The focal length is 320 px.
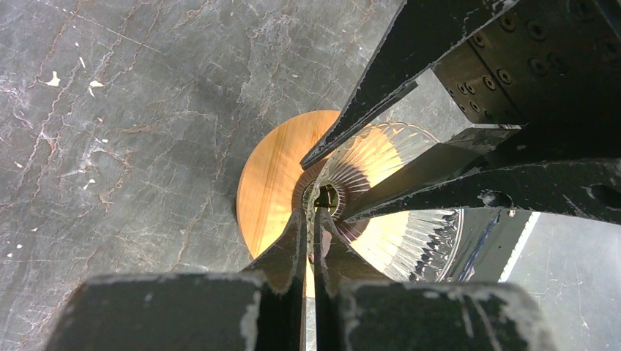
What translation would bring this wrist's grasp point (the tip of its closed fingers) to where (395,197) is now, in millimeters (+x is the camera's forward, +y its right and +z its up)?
(-14, 36, 10)

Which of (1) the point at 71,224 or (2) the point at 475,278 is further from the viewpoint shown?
(2) the point at 475,278

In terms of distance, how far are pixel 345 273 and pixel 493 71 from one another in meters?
0.084

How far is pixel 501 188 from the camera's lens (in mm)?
100

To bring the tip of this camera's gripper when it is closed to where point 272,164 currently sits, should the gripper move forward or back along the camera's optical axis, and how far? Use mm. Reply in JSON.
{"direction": "forward", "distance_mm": 38}

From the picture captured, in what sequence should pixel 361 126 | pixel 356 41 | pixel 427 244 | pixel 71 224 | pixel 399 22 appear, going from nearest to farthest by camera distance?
pixel 399 22 → pixel 361 126 → pixel 427 244 → pixel 71 224 → pixel 356 41

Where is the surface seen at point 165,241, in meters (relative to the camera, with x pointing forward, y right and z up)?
(0.251, -0.120, -0.052)

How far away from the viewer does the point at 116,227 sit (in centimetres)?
23.8

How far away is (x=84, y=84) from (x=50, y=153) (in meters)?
0.056

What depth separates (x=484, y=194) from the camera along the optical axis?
10.7 cm

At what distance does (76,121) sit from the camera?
229mm

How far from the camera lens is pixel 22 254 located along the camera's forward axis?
8.52 inches

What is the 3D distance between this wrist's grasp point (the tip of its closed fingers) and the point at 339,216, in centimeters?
6.8

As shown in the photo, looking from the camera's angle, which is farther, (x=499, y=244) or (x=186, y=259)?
(x=499, y=244)

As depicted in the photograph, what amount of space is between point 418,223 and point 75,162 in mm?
246

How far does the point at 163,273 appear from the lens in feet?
0.821

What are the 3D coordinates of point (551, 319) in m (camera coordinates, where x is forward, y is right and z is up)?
(0.433, 0.326, -0.197)

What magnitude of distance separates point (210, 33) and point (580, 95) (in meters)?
0.263

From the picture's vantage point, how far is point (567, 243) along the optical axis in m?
0.449

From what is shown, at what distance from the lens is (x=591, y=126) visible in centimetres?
8.3

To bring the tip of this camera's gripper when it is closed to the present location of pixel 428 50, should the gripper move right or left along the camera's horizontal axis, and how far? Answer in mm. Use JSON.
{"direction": "right", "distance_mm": 34}

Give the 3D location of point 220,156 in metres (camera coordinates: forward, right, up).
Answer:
(0.268, -0.081, 0.017)

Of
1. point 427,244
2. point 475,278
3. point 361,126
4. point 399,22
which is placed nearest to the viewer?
point 399,22

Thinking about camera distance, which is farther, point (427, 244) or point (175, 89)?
point (175, 89)

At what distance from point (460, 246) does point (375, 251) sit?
21.4 cm

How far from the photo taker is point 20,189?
216mm

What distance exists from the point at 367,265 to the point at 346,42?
282mm
